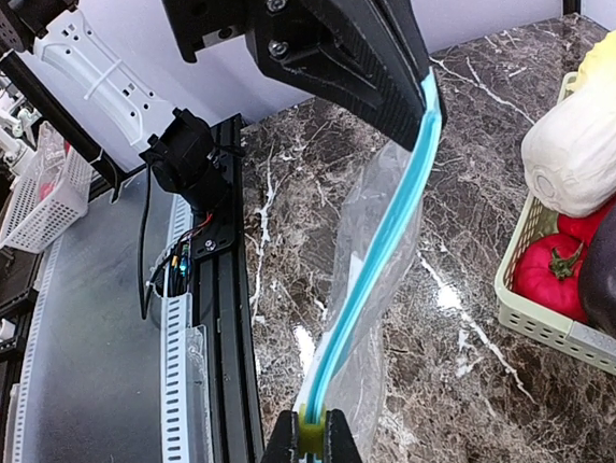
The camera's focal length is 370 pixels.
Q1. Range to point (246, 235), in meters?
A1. 0.469 meters

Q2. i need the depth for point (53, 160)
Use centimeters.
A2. 62.8 centimeters

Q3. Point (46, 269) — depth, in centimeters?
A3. 64.7 centimeters

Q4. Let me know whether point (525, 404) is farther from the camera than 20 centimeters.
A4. Yes

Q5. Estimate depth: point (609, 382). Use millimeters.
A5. 217 millimeters

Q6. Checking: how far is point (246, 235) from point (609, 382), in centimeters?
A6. 43.2 centimeters

